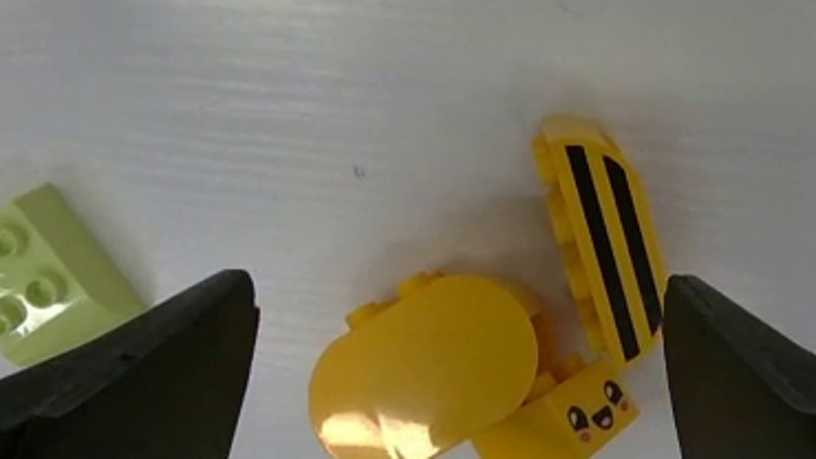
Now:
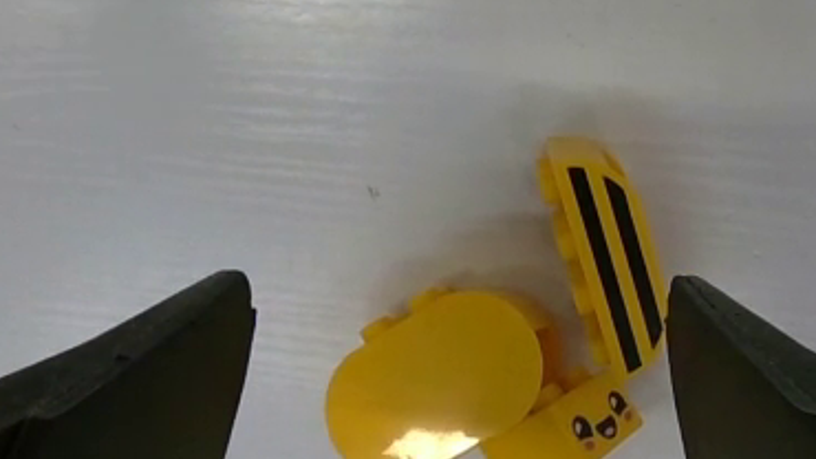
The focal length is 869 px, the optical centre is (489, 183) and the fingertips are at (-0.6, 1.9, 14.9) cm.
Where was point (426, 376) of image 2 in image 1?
[415, 364]
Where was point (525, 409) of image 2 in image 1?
[519, 399]
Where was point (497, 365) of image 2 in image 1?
[489, 353]
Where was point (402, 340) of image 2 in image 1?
[389, 327]
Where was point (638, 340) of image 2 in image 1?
[637, 327]
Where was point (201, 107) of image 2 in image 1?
[175, 81]
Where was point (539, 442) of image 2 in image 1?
[532, 433]
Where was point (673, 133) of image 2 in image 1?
[671, 115]
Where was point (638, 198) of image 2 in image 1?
[638, 178]
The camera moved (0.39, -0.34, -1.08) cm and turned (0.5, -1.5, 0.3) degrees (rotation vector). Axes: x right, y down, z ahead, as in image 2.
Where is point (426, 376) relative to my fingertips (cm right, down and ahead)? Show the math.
Match in image 1: (415, 364)
Lens distortion: small
Without the rotation = (415, 364) rotated by (-0.5, 1.5, -0.3) degrees = (439, 372)
Parallax in x = 439 - 426 = 13 px
Pixels from centre = 439 - 489 = -50 px
Depth = (focal length * move right - pixels from centre * move ahead) / parallax = (869 * 0.39 - (-50) * (-1.08)) / 13 = (338.91 - 54) / 13 = 284.91 / 13 = 21.9 cm
Right of the camera = (x - centre x) * depth / focal length = (426 - 489) * 21.9 / 869 = -1.6 cm
Down from the camera = (y - centre y) * depth / focal length = (376 - 183) * 21.9 / 869 = 4.9 cm
From the fingertips = (right, down, depth) - fingertips = (-1.6, 4.9, 21.9) - (-0.6, 1.9, 14.9) = (-1.0, 3.0, 7.0) cm
Between the fingers? no
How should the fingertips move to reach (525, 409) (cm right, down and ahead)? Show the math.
Match in image 1: (519, 399)
Lens distortion: small
Without the rotation = (519, 399) rotated by (-0.5, 1.5, -0.3) degrees = (543, 407)
Parallax in x = 543 - 525 = 18 px
Pixels from centre = 543 - 489 = 54 px
Depth = (focal length * move right - pixels from centre * move ahead) / parallax = (869 * 0.39 - 54 * (-1.08)) / 18 = (338.91 - (-58.32)) / 18 = 397.23 / 18 = 22.1 cm
Right of the camera = (x - centre x) * depth / focal length = (525 - 489) * 22.1 / 869 = 0.9 cm
Down from the camera = (y - centre y) * depth / focal length = (409 - 183) * 22.1 / 869 = 5.7 cm
From the fingertips = (right, down, depth) - fingertips = (0.9, 5.7, 22.1) - (-0.6, 1.9, 14.9) = (1.5, 3.8, 7.2) cm
Between the fingers? no
